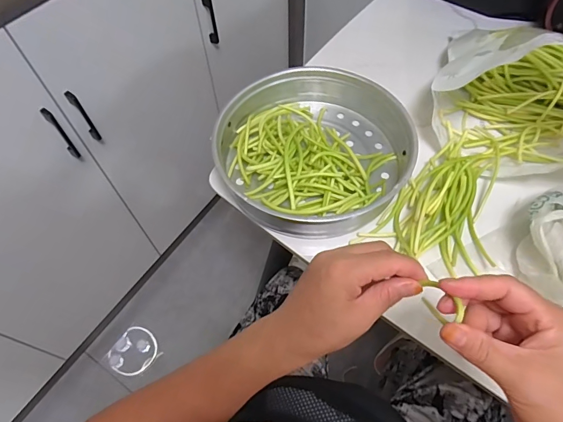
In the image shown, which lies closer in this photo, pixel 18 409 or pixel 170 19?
pixel 170 19

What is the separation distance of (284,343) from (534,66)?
1.806 ft

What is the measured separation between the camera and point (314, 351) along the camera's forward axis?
0.278m

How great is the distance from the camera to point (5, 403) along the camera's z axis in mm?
929

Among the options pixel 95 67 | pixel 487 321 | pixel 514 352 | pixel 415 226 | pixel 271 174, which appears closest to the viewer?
pixel 514 352

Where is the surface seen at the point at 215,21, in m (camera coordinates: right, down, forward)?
(-0.160, -0.460, 0.915)

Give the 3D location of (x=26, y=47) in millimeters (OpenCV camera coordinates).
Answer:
(-393, -253, 581)

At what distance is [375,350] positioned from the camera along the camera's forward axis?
3.614 ft

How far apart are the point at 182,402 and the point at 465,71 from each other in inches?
19.85

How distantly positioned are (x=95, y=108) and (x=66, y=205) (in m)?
0.245

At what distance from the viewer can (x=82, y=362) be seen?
112.1 cm

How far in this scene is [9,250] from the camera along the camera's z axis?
0.823 m

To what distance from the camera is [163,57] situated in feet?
2.797

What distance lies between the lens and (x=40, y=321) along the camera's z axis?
0.960 metres

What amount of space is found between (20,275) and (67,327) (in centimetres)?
22.7

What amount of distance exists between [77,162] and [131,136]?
0.155 m

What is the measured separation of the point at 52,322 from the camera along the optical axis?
0.988 m

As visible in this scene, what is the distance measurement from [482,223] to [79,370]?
114.8 cm

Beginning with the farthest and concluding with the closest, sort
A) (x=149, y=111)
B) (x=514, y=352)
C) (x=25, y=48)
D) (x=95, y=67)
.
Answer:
1. (x=149, y=111)
2. (x=95, y=67)
3. (x=25, y=48)
4. (x=514, y=352)

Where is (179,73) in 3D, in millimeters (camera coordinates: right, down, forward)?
(-247, -334, 917)

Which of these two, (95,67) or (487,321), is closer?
(487,321)

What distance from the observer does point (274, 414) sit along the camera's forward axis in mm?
459
